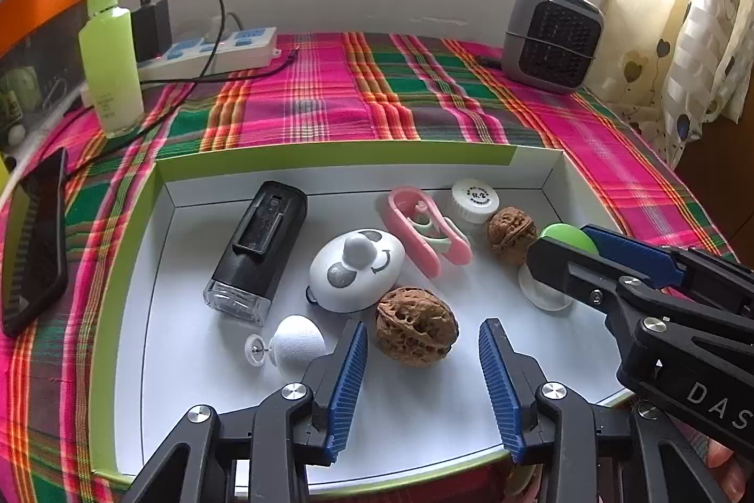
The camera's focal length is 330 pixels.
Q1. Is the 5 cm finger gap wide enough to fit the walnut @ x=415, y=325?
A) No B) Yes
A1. B

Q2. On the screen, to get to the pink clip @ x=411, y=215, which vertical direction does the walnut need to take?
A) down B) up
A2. B

